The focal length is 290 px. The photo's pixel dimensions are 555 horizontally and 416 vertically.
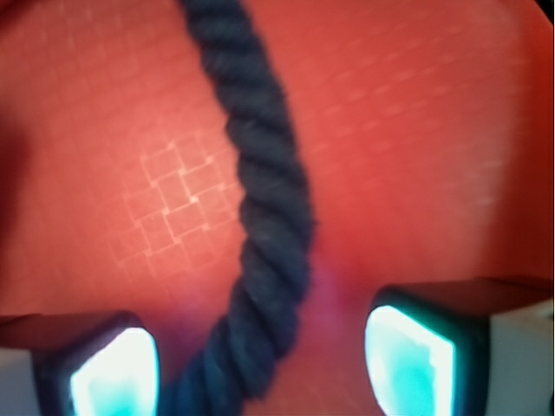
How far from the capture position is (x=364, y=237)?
0.277 feet

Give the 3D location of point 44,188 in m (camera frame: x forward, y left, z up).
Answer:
(0.085, 0.069, 0.007)

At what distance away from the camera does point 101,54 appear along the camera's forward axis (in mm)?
89

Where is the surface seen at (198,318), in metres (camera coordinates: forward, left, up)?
(0.084, 0.019, -0.031)

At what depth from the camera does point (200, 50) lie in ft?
0.292

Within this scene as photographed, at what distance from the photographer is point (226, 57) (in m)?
0.088

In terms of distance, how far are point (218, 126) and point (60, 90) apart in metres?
0.054

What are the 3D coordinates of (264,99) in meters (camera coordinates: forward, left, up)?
(0.087, 0.000, 0.035)

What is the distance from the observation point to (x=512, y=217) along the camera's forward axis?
86mm

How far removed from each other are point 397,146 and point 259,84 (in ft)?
0.153

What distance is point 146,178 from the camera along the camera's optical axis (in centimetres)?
8.6

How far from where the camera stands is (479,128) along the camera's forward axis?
87mm

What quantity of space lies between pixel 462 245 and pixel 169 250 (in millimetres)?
89

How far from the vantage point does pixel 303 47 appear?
0.088m

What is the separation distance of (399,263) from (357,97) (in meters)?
0.052

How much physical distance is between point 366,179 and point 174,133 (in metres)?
0.060

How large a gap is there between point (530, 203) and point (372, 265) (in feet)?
0.192

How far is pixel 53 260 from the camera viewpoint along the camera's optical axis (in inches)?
3.31
